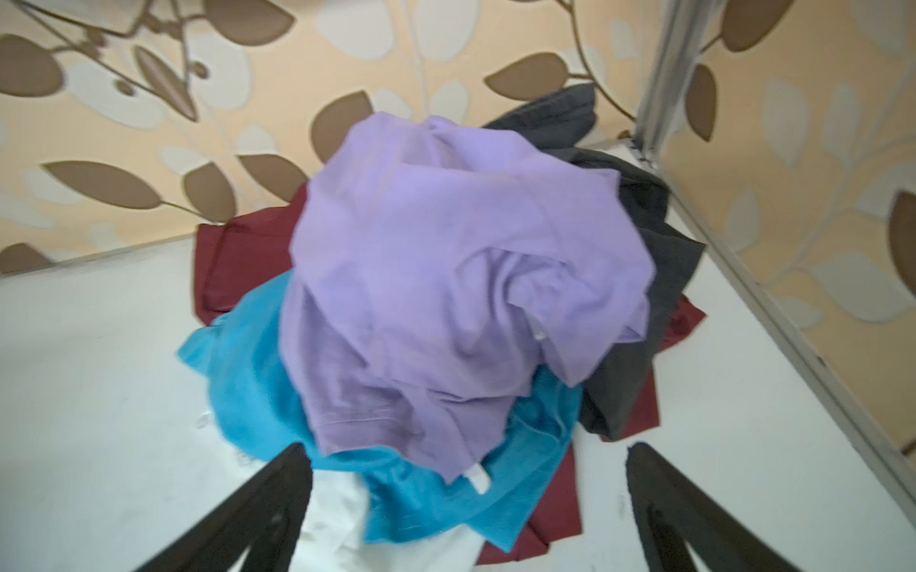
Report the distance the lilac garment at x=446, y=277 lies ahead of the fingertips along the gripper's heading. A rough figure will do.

10 cm

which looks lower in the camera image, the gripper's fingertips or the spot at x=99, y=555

the spot at x=99, y=555

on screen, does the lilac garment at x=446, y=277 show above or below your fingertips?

above

